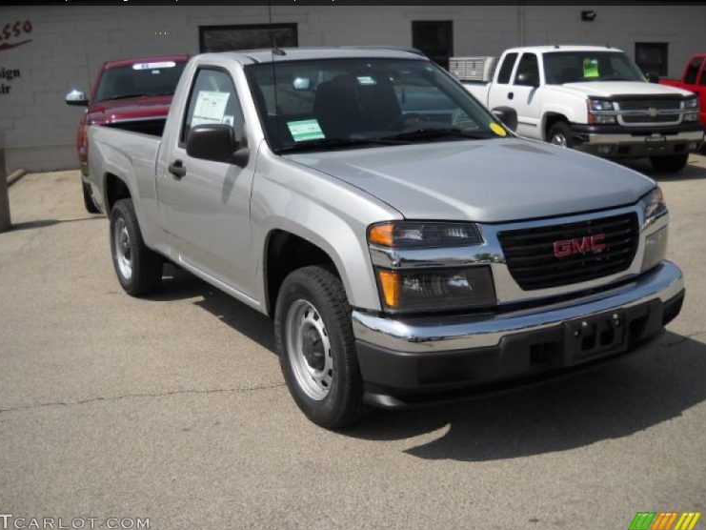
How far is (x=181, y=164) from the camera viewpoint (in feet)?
18.9

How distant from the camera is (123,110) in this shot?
10.8 metres

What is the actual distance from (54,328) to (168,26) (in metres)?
12.0

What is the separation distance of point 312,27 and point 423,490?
1518 centimetres

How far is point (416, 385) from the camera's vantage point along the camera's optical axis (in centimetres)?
384

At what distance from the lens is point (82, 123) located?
450 inches

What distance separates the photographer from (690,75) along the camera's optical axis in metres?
15.1

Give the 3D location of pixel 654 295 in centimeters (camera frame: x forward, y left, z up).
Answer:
(433, -145, -14)

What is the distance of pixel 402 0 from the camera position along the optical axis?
18215 millimetres

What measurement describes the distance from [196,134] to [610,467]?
8.80 ft

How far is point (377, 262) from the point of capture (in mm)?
3884

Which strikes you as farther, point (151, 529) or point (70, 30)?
point (70, 30)

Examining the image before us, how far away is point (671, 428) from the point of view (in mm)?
4300

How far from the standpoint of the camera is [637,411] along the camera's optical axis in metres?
4.52

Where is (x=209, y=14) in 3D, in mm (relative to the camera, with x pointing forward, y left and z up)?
(17478, 2808, 4880)

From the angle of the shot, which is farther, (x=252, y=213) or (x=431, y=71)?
(x=431, y=71)

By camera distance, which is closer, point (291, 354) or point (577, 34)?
point (291, 354)

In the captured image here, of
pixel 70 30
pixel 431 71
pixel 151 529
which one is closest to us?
pixel 151 529

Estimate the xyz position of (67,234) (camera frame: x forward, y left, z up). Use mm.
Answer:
(10289, 3293, 346)

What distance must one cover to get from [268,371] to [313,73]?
71.1 inches

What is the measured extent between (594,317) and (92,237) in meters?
7.24

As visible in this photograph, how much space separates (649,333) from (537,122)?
30.6ft

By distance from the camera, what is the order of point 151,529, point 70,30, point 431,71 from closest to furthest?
point 151,529 → point 431,71 → point 70,30
